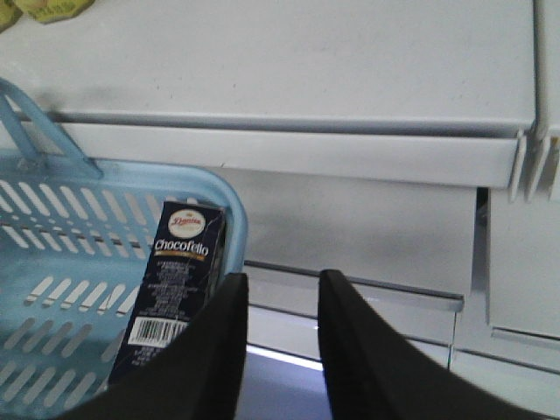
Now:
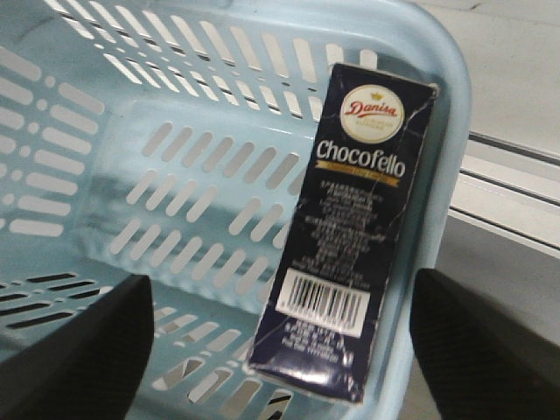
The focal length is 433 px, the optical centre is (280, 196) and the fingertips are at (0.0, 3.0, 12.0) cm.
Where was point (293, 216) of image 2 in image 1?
[140, 287]
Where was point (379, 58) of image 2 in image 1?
[197, 201]
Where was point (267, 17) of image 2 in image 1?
[127, 183]
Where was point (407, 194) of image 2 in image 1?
[210, 265]
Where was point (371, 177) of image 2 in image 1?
[187, 255]
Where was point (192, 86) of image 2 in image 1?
[73, 242]
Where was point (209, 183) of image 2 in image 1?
[84, 321]
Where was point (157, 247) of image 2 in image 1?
[31, 385]
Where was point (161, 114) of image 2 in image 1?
[43, 270]
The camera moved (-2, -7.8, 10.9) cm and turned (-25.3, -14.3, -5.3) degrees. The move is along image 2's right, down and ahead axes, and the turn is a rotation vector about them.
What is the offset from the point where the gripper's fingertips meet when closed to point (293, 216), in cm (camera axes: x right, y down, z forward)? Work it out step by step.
Match in image 1: (140, 287)
Lens distortion: small
Without the rotation = (140, 287) rotated by (25.3, 14.3, 5.3) degrees = (255, 84)
Parallax in y = 84 - 216 = -132 px
Pixels from centre = 84 - 196 = -112 px
Depth = (focal length × move down - pixels from centre × move ahead) / parallax = (433 × (-7.8) - (-112) × 10.9) / (-132) = (-3377.4 - (-1220.8)) / (-132) = -2156.6 / (-132) = 16.3 cm
Right of the camera = (x - centre x) × depth / focal length = (293 - 280) × 16.3 / 433 = 0.5 cm
Down from the camera = (y - centre y) × depth / focal length = (216 - 196) × 16.3 / 433 = 0.8 cm
From the fingertips = (right, down, depth) - fingertips = (0.5, 0.8, 16.3) - (0.0, 3.0, 12.0) = (0.5, -2.2, 4.3) cm
Between the fingers? no
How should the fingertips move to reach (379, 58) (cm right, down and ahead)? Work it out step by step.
Match in image 1: (197, 201)
Lens distortion: small
Without the rotation = (197, 201) rotated by (25.3, 14.3, 5.3) degrees = (314, -5)
Parallax in x = 314 - 379 = -65 px
Pixels from centre = 314 - 280 = 34 px
Depth = (focal length × move right - pixels from centre × move ahead) / parallax = (433 × (-2) - 34 × 10.9) / (-65) = (-866 - 370.6) / (-65) = -1236.6 / (-65) = 19.0 cm
Right of the camera = (x - centre x) × depth / focal length = (379 - 280) × 19.0 / 433 = 4.3 cm
Down from the camera = (y - centre y) × depth / focal length = (58 - 196) × 19.0 / 433 = -6.1 cm
From the fingertips = (right, down, depth) - fingertips = (4.3, -6.1, 19.0) - (0.0, 3.0, 12.0) = (4.3, -9.1, 7.0) cm
Between the fingers? no
